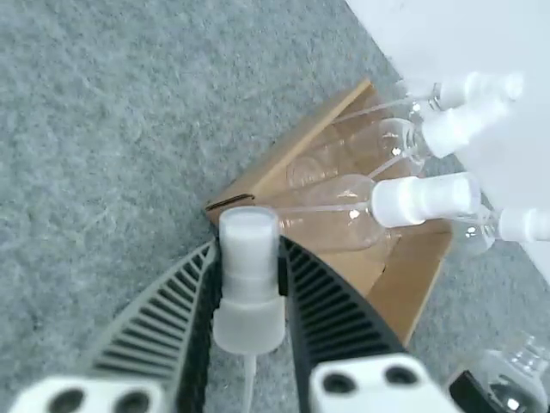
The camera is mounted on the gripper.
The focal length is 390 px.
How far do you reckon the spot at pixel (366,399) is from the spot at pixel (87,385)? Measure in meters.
0.05
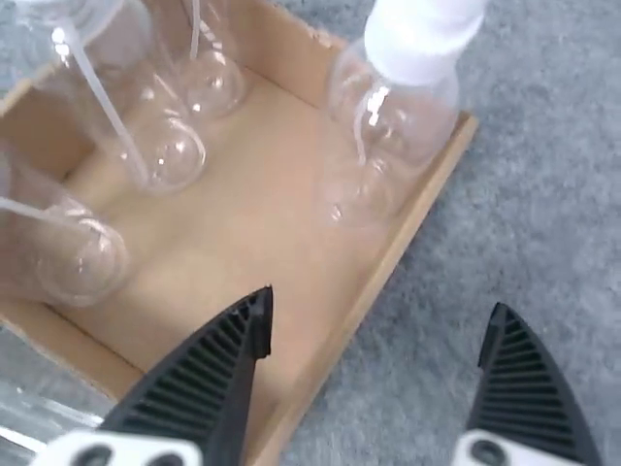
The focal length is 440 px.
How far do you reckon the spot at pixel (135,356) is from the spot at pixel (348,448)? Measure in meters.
0.10
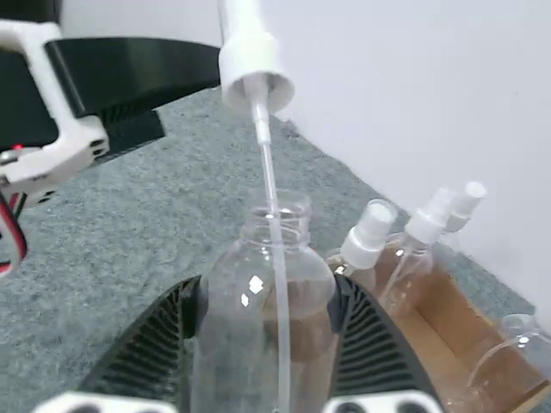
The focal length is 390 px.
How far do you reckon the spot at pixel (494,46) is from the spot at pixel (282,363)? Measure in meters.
0.50
